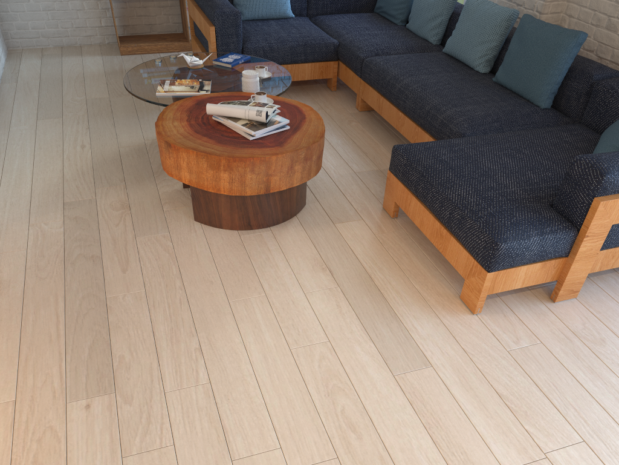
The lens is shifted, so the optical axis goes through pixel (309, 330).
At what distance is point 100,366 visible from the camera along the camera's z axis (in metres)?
2.10

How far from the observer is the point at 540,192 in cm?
243

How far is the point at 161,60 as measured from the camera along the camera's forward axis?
3590 mm

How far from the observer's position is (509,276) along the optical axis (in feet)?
7.57

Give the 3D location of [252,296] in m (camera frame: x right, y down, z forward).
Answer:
(-0.26, -0.16, 2.46)

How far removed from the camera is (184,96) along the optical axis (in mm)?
3158

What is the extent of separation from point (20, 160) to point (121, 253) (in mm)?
1334

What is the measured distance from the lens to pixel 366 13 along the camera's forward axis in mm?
4781

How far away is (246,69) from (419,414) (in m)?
2.73

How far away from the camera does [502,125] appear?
3043mm

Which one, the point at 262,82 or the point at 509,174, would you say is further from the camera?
the point at 262,82

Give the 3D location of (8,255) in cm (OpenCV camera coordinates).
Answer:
(-150, -37, 262)

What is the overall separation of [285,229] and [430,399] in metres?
1.33

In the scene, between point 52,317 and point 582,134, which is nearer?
point 52,317

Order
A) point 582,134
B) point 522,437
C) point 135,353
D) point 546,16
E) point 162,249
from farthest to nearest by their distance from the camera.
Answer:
1. point 546,16
2. point 582,134
3. point 162,249
4. point 135,353
5. point 522,437

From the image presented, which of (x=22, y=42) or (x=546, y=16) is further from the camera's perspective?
(x=22, y=42)

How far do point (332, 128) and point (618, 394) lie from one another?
9.01 feet

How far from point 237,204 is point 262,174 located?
244mm

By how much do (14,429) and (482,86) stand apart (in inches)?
129

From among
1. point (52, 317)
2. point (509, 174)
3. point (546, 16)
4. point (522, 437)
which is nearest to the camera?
point (522, 437)

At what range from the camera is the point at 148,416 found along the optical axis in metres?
1.93

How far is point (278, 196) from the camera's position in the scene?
2793 millimetres

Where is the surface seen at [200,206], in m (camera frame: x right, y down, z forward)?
(-0.58, -0.67, 2.82)
